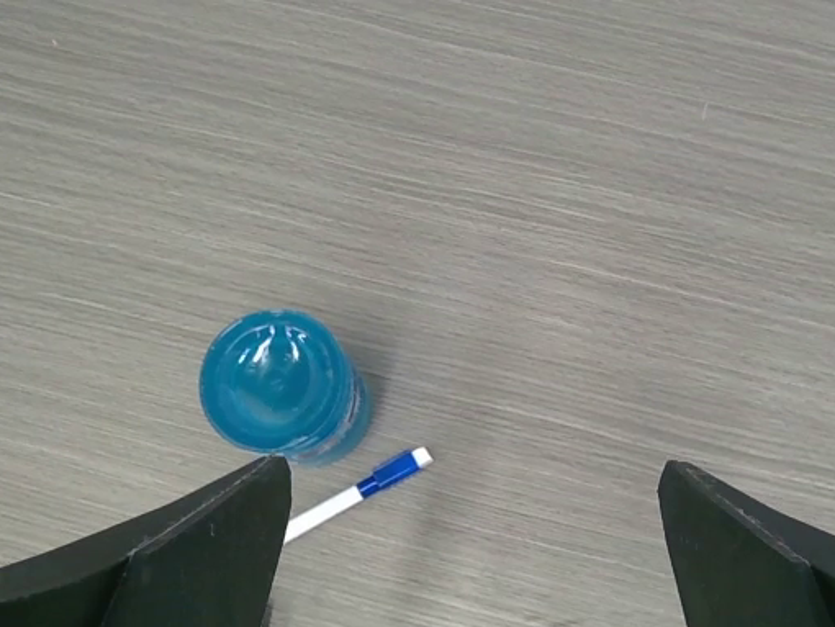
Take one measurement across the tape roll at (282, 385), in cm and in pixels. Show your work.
Physical size ≈ 6.3 cm
Opposite edges: (228, 440), (341, 343)
Apparent size = √((341 - 228)² + (440 - 343)²) = 149 px
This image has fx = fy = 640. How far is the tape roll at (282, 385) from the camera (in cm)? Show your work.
Distance = focal length × physical size / apparent size = 640 × 6.3 / 149 = 27.1 cm
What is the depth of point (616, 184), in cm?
37.7
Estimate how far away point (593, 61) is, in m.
0.396
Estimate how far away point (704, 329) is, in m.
0.358
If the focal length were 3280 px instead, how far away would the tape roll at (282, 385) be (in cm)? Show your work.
Distance = focal length × physical size / apparent size = 3280 × 6.3 / 149 = 138.7 cm
